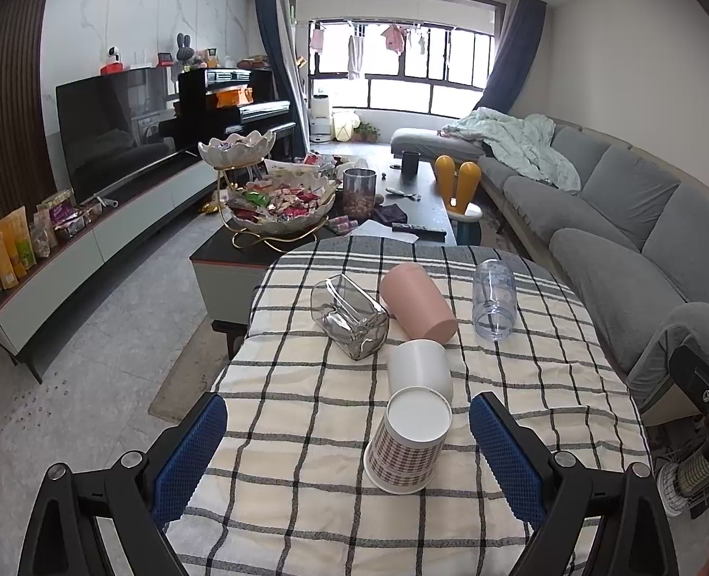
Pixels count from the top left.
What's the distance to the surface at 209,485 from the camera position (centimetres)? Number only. 23.0
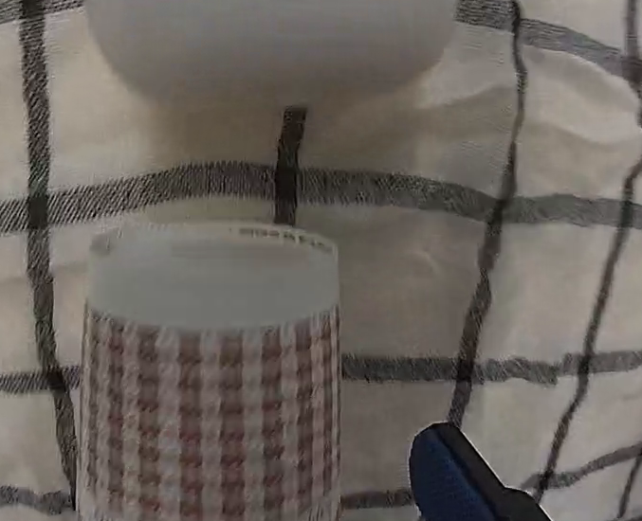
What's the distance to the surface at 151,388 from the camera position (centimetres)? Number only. 9.4
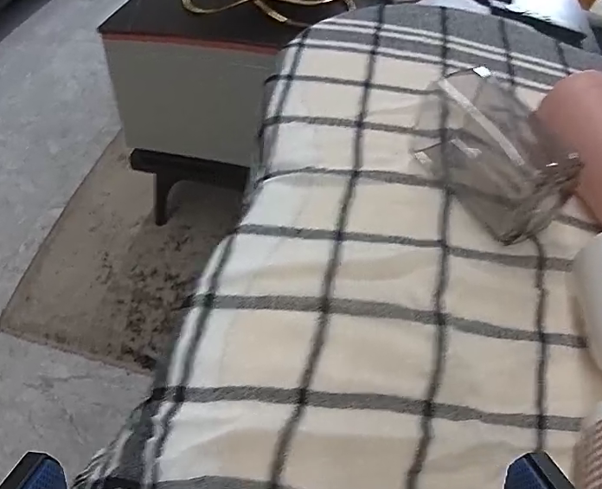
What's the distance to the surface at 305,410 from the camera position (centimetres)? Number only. 23.7
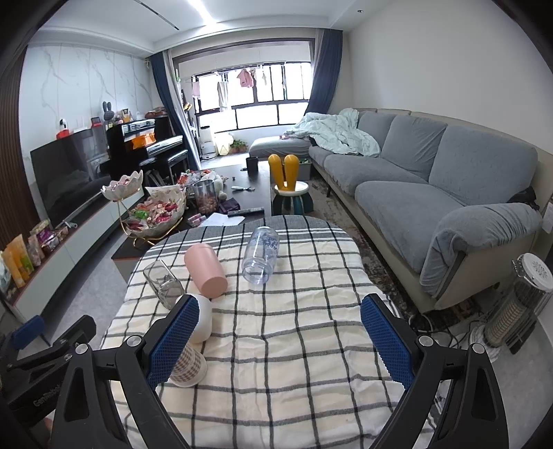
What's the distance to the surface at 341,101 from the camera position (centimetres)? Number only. 284.3
